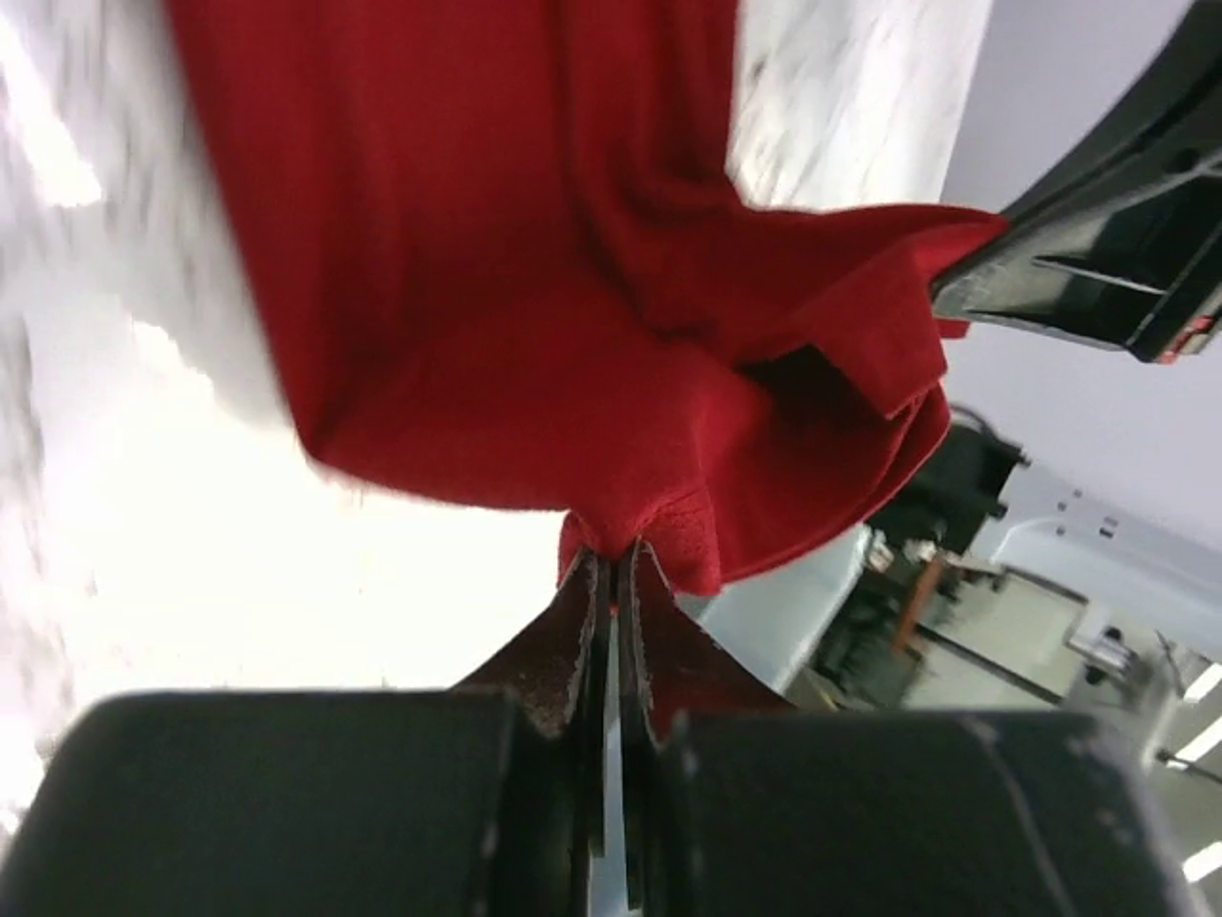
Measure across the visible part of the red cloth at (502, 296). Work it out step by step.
True span ≈ 17.3 cm
Edges: (254, 296), (927, 296)
Span in pixels = 927 − 254 = 673 px
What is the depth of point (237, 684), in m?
0.22
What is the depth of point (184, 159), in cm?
15.3
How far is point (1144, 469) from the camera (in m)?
0.74
